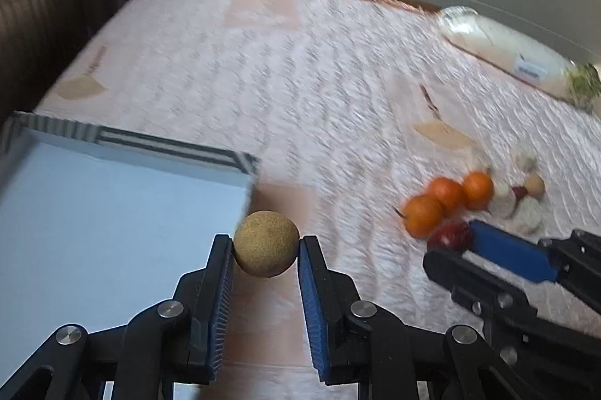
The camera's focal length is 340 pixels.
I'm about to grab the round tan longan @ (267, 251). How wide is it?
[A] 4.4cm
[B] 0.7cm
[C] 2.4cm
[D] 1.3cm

C

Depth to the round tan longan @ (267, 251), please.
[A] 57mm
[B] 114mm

B

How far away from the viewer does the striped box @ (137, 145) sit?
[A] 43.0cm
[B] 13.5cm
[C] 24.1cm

C

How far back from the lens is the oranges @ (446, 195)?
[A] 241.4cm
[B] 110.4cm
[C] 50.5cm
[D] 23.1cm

D

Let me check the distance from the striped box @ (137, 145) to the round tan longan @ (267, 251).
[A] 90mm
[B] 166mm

B

